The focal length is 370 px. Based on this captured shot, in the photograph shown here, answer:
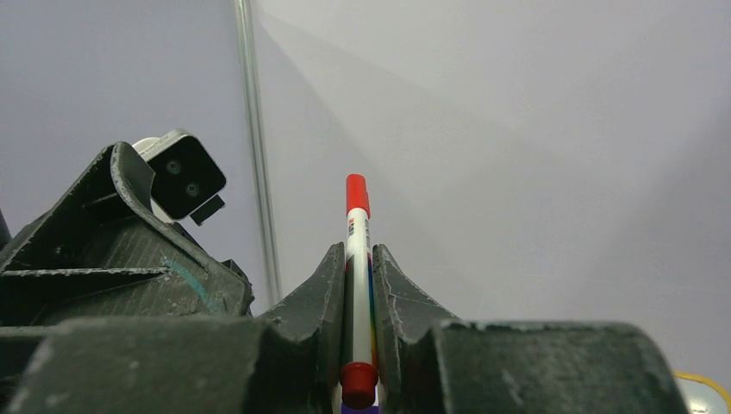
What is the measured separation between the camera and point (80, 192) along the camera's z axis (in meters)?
0.15

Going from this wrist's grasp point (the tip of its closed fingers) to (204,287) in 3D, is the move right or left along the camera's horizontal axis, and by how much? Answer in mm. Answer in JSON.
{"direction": "left", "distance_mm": 43}

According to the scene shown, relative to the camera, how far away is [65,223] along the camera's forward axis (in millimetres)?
136

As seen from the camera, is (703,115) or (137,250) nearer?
(137,250)

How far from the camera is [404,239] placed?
2.785 ft

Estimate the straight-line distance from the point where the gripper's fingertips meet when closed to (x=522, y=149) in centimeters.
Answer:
63.8

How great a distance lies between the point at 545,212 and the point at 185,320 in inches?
29.53

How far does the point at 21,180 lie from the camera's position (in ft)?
1.96

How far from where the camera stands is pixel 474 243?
2.526ft

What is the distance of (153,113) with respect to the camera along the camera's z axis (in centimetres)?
78.1

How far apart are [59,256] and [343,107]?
796 mm

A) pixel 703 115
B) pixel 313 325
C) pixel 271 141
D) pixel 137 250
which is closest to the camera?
pixel 313 325

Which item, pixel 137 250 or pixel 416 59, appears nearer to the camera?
pixel 137 250

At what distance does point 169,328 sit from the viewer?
3.4cm

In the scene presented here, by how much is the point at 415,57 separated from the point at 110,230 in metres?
0.74

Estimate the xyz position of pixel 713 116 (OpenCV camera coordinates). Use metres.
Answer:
(0.525, -0.137, 0.556)

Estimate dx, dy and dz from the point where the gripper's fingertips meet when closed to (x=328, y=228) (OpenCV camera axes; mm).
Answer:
(-89, 36, 804)

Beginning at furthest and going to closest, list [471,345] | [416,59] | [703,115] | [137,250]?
[416,59]
[703,115]
[137,250]
[471,345]

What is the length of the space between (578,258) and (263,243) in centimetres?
76.4

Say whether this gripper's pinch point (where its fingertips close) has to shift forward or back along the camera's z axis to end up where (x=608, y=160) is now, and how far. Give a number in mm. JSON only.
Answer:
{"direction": "forward", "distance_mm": 483}

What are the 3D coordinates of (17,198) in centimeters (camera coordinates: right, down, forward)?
(-55.7, -1.5, 59.5)

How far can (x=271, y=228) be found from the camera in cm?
104.6

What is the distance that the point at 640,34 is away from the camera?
1.914 ft

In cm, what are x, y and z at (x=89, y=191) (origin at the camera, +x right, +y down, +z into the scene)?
(-11.1, -0.7, 15.0)

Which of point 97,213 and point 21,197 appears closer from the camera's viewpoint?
point 97,213

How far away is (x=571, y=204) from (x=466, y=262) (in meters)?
0.23

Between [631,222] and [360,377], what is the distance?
705mm
